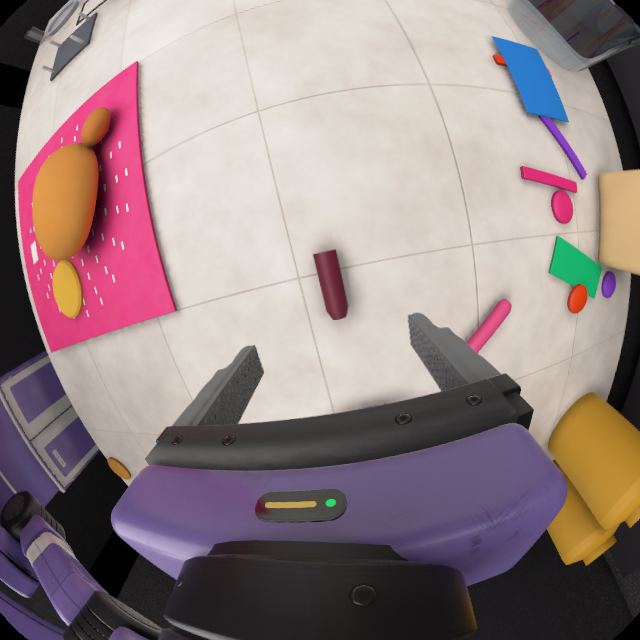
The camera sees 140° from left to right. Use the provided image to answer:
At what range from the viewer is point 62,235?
0.974 feet

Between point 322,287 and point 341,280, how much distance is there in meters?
0.03

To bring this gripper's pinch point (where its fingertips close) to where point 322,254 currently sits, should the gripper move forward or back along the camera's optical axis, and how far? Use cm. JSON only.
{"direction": "forward", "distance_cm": 18.2}

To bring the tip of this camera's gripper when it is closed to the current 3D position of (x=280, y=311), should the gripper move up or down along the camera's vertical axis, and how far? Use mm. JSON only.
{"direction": "up", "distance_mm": 33}

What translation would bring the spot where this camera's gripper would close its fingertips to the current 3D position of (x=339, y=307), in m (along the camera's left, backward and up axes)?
(-0.020, -0.205, 0.037)

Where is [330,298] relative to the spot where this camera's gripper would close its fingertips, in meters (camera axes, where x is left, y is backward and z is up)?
(-0.006, -0.202, 0.050)

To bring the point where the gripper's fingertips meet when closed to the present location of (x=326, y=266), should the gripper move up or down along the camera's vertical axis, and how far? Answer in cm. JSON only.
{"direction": "up", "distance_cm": 9.5}

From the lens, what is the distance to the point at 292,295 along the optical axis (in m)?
0.42

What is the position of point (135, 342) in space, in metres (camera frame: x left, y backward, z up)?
(0.406, -0.476, -0.050)

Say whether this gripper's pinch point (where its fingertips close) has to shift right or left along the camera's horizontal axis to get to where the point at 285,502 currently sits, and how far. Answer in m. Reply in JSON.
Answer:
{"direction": "left", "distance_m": 0.016}

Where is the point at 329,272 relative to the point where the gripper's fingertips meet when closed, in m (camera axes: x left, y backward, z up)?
(-0.005, -0.189, 0.087)

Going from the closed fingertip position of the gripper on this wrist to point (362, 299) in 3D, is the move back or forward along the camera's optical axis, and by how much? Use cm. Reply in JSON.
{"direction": "forward", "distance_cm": 23.5}

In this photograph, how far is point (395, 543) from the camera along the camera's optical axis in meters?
0.03

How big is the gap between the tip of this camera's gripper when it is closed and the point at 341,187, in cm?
28.8

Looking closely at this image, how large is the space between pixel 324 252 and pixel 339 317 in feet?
0.33

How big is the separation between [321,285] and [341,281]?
3.0cm

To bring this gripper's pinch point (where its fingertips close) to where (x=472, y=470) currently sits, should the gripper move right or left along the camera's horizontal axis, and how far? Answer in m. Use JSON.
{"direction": "right", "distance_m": 0.021}

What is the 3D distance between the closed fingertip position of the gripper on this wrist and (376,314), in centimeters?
25.7

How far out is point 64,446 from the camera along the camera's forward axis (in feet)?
1.95

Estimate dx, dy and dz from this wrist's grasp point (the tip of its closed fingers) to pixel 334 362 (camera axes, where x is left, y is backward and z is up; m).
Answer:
(-0.016, -0.273, -0.057)
